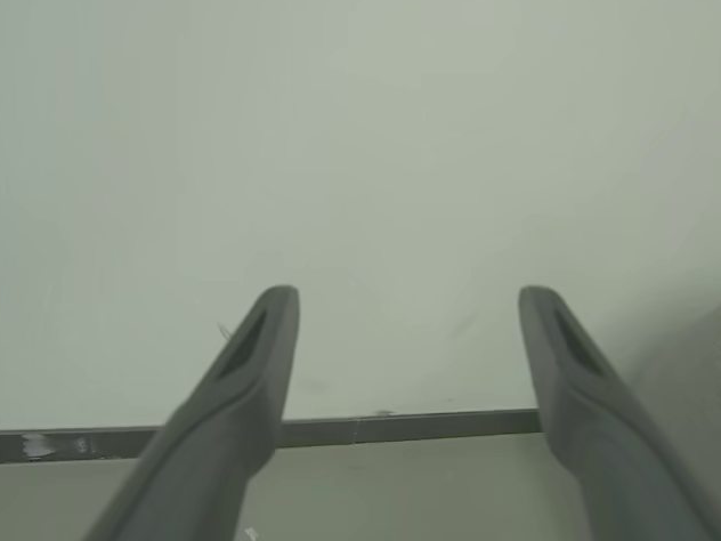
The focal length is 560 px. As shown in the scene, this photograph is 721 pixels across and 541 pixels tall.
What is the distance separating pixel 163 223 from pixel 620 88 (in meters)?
0.43

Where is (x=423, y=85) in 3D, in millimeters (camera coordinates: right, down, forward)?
(53, -158, 464)

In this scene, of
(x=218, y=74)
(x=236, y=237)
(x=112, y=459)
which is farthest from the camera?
(x=112, y=459)

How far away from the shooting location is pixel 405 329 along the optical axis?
633 millimetres

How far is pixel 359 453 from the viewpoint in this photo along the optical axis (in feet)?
2.35

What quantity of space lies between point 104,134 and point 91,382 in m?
0.28

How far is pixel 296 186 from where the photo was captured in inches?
19.89

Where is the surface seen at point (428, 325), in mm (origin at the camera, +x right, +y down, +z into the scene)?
(77, 63, 635)

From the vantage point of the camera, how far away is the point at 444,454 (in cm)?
73.1

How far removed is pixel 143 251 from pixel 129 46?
18.3cm

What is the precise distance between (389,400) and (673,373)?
0.33 metres

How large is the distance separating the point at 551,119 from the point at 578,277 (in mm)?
210

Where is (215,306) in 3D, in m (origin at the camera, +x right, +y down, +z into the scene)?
(-0.141, 0.035, 0.571)

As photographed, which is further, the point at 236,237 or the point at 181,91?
the point at 236,237

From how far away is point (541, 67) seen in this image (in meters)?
0.47

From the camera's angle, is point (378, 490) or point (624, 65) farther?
point (378, 490)

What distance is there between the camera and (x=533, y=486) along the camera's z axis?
0.71 metres

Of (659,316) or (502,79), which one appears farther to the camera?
(659,316)

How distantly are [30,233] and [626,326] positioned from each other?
65.6 centimetres

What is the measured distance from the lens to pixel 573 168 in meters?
0.54

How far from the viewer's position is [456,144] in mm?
502

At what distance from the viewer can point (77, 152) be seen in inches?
18.02

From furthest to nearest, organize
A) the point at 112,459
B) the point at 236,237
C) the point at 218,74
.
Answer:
the point at 112,459 > the point at 236,237 > the point at 218,74
